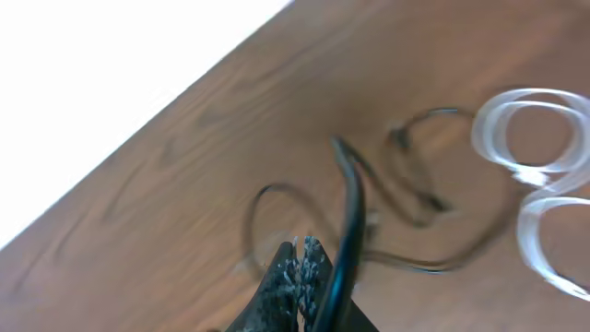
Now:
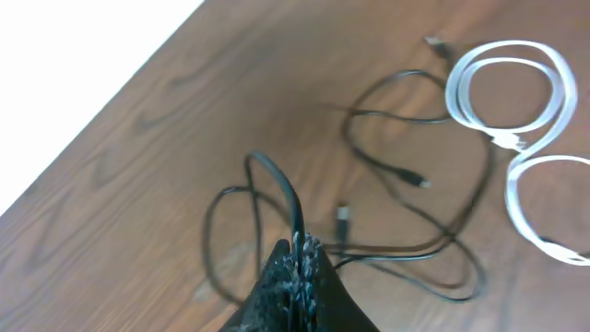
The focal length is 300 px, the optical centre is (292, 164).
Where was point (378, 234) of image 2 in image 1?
[400, 243]
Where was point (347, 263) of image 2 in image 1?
[369, 260]
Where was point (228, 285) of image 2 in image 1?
[262, 264]
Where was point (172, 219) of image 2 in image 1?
[223, 202]
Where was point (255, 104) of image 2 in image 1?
[307, 114]
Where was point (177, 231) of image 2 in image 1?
[225, 213]
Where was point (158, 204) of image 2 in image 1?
[212, 187]
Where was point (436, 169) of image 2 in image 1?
[461, 194]
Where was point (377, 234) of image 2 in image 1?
[399, 243]
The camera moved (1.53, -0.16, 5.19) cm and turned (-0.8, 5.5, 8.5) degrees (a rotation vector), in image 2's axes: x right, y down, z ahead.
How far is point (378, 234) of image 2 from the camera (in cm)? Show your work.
In image 1: (400, 243)
Lens distortion: small
With the camera's turn undone = (400, 243) rotated by (0.8, -5.5, -8.5) degrees = (378, 222)
Disparity in y = 222 - 234 = -12 px
Pixels from centre = 222 - 164 = 58 px
Depth = (focal length * move down - pixels from centre * move ahead) / disparity = (300 * (-0.16) - 58 * 5.19) / (-12) = (-48 - 301.02) / (-12) = -349.02 / (-12) = 29.1 cm
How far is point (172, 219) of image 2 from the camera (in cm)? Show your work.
In image 1: (223, 202)
Lens distortion: small
With the camera's turn undone = (223, 202) rotated by (0.8, -5.5, -8.5) degrees = (198, 211)
Disparity in x = 198 - 172 = 26 px
Pixels from centre = 198 - 292 = -94 px
Depth = (focal length * move right - pixels from centre * move ahead) / disparity = (300 * 1.53 - (-94) * 5.19) / 26 = (459 - (-487.86)) / 26 = 946.86 / 26 = 36.4 cm
